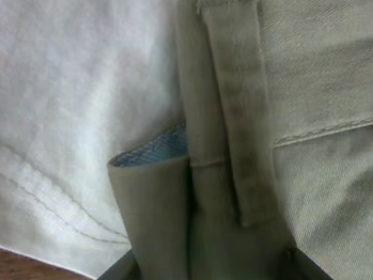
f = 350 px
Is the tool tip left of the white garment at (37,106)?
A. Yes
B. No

B.

